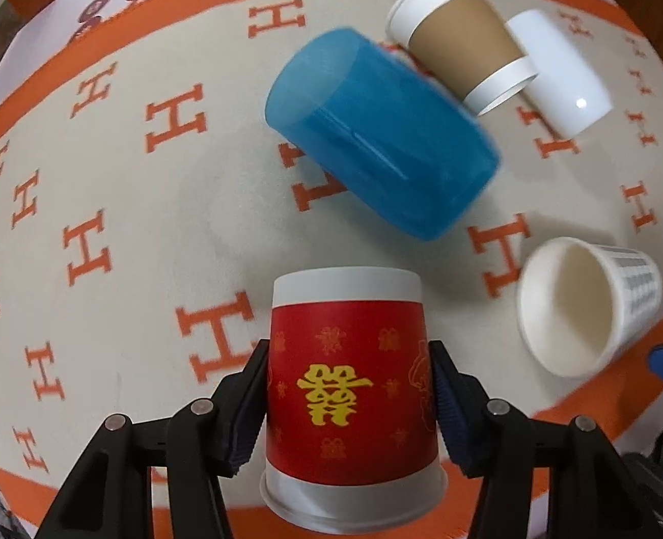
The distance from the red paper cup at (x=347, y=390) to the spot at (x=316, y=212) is 4.5 in.
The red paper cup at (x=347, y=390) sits 3.2 in from the camera.
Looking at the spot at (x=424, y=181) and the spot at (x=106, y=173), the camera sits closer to the spot at (x=424, y=181).
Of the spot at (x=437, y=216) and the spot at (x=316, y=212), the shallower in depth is the spot at (x=437, y=216).
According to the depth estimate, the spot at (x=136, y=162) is 6.9 in from the camera.
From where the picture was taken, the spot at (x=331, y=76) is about 4.7 in away.
